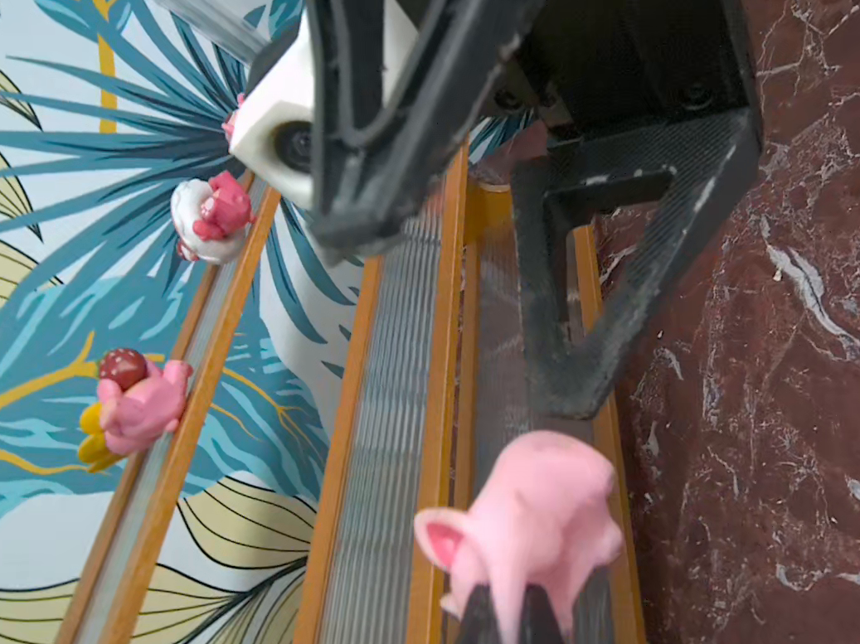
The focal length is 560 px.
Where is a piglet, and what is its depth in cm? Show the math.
Position in the image: (536, 530)
Opposite edges: (450, 612), (615, 484)
Span in the image = sqrt((615 - 450)**2 + (612 - 484)**2) = 209 px
Real span ~ 3.6 cm
Distance from the camera = focal length * real span / span in the image = 560 * 3.6 / 209 = 9.6 cm
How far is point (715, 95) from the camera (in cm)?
13.0
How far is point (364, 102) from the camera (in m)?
0.08
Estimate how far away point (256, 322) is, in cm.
68.6
